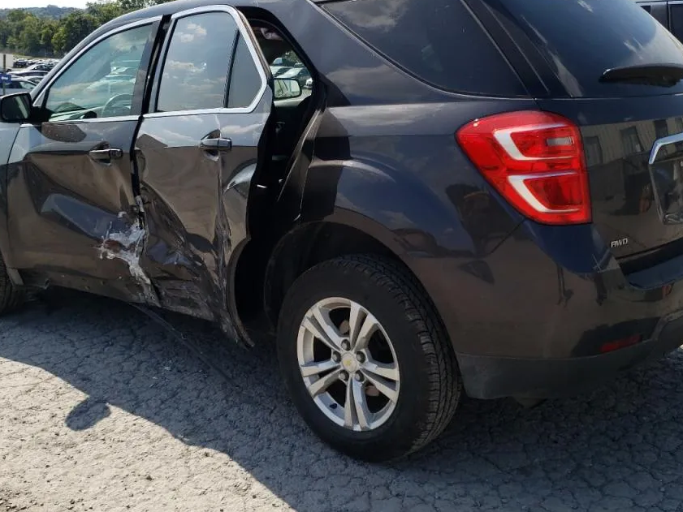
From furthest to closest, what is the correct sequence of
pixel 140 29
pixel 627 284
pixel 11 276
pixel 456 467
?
pixel 11 276 → pixel 140 29 → pixel 456 467 → pixel 627 284

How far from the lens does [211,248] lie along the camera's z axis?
352 cm

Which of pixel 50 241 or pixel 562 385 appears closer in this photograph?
pixel 562 385

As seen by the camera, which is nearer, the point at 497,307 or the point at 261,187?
the point at 497,307

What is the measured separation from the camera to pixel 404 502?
296 cm

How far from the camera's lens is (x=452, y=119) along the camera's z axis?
273cm

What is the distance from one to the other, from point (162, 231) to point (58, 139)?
3.13ft

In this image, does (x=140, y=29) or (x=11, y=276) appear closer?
(x=140, y=29)

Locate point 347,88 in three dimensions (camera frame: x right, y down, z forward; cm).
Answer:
(2, -63, 304)

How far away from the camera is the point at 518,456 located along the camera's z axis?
3.23 meters

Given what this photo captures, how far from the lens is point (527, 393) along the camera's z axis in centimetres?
280

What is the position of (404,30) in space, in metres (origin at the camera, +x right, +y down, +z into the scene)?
(0.23, -0.83, 2.97)

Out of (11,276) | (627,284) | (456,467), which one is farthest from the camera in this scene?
(11,276)

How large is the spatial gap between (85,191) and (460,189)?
87.4 inches

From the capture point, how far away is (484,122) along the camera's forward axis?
2658mm

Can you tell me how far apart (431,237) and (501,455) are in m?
1.02

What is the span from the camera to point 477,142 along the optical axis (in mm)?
2657

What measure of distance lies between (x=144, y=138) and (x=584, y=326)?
216 cm

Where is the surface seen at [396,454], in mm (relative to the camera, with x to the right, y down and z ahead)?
(205, 738, 3078)

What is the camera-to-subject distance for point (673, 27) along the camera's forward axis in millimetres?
6311

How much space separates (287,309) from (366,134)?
0.82 m

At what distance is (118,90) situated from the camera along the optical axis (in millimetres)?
4089

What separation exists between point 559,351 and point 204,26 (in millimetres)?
2189
